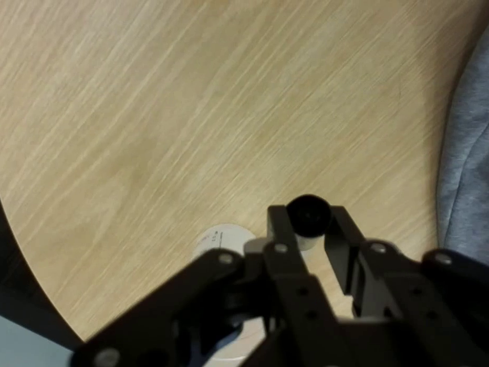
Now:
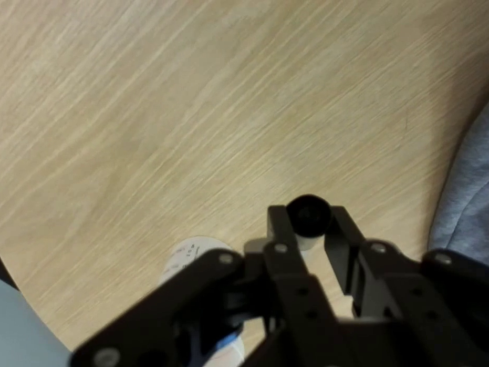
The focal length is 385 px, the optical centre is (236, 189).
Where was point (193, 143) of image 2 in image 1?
[207, 132]
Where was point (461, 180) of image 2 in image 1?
[458, 134]
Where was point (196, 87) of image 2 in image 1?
[205, 79]
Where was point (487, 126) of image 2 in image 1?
[473, 79]
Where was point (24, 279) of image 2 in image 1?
[56, 291]
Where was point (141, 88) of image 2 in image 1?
[155, 86]
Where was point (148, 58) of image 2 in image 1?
[159, 57]
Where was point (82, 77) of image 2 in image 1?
[101, 82]
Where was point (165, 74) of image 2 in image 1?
[176, 71]
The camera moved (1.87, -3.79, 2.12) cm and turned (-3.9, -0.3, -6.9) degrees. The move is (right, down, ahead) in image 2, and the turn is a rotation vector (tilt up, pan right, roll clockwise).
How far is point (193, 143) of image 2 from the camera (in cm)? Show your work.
Match in image 1: (207, 132)
Lens distortion: small
Corrected for the turn = (207, 132) rotated by (3.9, 0.3, 6.9) degrees = (217, 102)
Disparity in y = 102 − 143 = -41 px
Pixels from centre = 102 − 189 = -87 px
Depth = (focal length × move down − pixels from centre × move ahead) ÷ disparity = (385 × (-3.79) − (-87) × 2.12) ÷ (-41) = (-1459.15 − (-184.44)) ÷ (-41) = -1274.71 ÷ (-41) = 31.1 cm
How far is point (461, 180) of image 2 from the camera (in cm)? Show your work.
Match in image 1: (458, 134)
Lens distortion: small
Corrected for the turn = (458, 134) rotated by (3.9, 0.3, 6.9) degrees = (470, 135)
Disparity in y = 135 − 180 = -45 px
Pixels from centre = 135 − 189 = -54 px
Depth = (focal length × move down − pixels from centre × move ahead) ÷ disparity = (385 × (-3.79) − (-54) × 2.12) ÷ (-45) = (-1459.15 − (-114.48)) ÷ (-45) = -1344.67 ÷ (-45) = 29.9 cm
